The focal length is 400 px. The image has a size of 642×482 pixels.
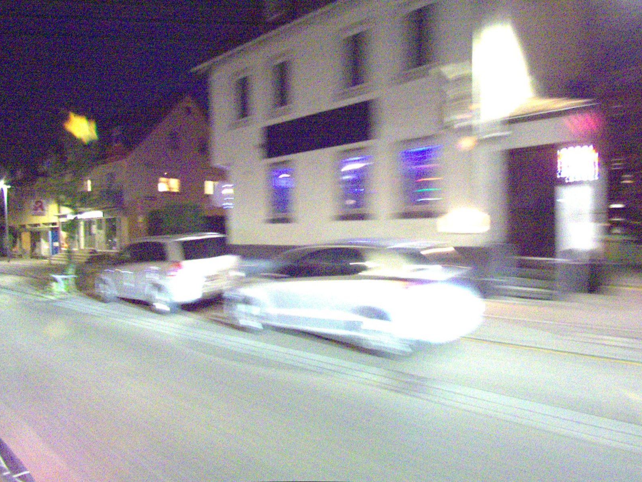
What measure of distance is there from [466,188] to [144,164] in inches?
931

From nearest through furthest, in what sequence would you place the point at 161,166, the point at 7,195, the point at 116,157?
the point at 116,157 → the point at 161,166 → the point at 7,195

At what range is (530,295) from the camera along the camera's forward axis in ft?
26.6

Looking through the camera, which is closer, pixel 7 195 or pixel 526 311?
pixel 526 311

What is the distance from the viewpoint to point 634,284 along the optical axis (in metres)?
8.67

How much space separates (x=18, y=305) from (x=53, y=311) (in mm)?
1965

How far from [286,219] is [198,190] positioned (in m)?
19.9

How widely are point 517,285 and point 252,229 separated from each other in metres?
7.83

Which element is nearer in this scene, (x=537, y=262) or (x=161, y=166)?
(x=537, y=262)

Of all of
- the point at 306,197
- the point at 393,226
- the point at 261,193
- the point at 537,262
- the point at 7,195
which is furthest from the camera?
the point at 7,195

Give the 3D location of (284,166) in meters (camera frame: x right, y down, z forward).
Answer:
(-1.13, -2.22, 12.14)

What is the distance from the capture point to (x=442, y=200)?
906 centimetres

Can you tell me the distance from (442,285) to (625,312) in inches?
163

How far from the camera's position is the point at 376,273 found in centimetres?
563

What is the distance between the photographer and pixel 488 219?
27.5 feet

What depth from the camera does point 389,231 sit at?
991 centimetres

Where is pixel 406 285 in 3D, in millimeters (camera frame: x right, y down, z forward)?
(1002, 507, 4753)

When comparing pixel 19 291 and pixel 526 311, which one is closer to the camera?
pixel 526 311

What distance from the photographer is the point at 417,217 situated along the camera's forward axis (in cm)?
937

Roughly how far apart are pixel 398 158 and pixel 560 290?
4371 mm

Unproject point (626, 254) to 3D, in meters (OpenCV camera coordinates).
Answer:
(8.34, 0.35, 11.29)

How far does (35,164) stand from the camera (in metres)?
45.2

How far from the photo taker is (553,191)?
1274 cm
